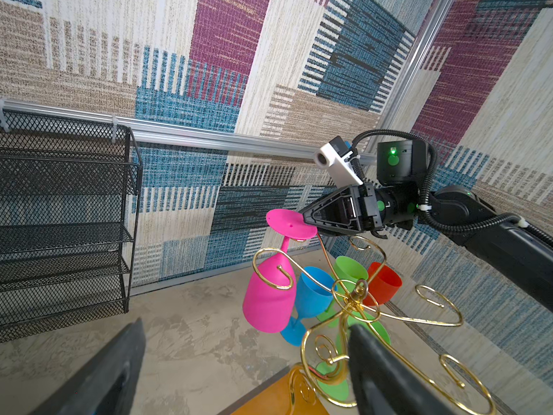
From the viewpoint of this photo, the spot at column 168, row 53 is thirty-eight centimetres away.
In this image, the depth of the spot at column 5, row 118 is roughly twenty-seven centimetres.
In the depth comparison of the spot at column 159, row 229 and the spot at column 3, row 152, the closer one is the spot at column 3, row 152.
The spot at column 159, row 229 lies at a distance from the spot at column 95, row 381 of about fifty-five centimetres.
